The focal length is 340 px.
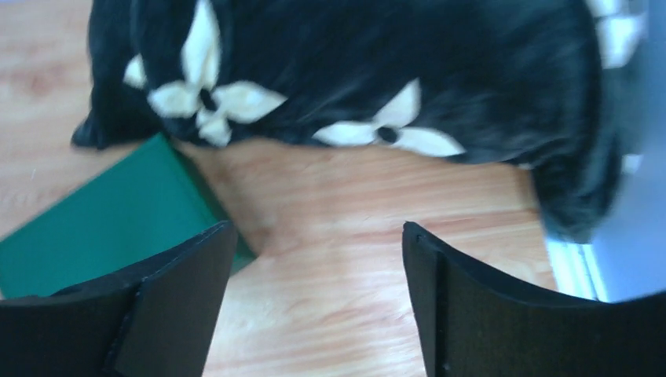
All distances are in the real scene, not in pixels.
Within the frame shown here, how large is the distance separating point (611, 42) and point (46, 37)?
0.72 m

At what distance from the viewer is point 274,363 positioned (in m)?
0.41

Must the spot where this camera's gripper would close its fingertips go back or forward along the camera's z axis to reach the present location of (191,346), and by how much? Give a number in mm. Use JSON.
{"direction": "back", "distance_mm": 46}

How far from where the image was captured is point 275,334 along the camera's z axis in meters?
0.42

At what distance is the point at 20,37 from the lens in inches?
20.20

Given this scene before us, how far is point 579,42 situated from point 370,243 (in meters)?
0.30

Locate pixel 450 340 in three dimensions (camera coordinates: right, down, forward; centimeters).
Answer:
(3.2, 4.1, 8.9)

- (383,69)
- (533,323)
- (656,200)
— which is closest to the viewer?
(533,323)

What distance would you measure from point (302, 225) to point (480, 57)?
0.28m

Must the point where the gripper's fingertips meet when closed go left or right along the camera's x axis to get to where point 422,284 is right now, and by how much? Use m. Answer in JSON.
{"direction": "right", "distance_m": 0.037}

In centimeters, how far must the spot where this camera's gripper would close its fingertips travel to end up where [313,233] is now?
29.9

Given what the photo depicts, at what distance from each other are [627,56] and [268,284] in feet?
1.46

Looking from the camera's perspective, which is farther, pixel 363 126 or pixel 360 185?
pixel 360 185

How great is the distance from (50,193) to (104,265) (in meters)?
0.20

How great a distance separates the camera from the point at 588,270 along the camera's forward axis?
0.44 meters

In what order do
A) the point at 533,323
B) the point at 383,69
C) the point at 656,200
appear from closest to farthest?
the point at 533,323, the point at 383,69, the point at 656,200

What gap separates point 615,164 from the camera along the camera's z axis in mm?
347

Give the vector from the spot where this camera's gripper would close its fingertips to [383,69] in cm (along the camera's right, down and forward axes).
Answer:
(5.5, -12.7, 16.0)

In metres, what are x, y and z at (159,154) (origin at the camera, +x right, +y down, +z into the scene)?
(-0.191, -0.036, 0.378)

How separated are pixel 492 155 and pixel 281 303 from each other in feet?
1.03

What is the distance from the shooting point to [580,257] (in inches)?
17.23

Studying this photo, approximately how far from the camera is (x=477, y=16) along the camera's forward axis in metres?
0.28

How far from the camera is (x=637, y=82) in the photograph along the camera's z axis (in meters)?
0.32

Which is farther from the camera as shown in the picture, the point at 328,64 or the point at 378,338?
the point at 378,338

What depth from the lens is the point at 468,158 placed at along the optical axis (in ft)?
1.31

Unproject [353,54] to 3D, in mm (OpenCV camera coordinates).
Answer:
(22, -119, 303)

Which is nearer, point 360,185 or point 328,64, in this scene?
point 328,64
